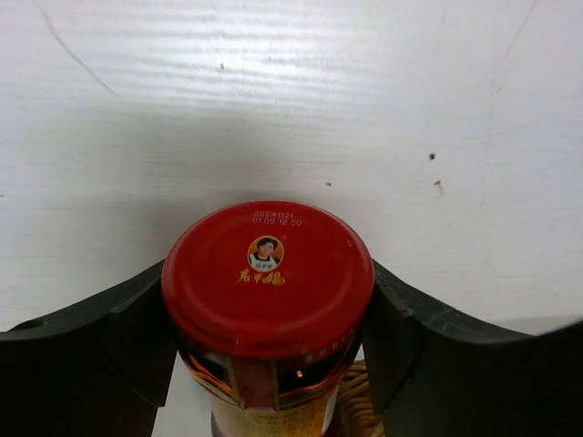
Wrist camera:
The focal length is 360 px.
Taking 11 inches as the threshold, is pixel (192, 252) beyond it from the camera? Nope.
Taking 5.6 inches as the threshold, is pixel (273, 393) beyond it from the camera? Nope.
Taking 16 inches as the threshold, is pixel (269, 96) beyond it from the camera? Nope.
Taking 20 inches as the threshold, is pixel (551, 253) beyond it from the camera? Nope.
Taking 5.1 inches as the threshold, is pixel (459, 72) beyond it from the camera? Yep.
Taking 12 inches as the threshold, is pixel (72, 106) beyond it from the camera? Nope.
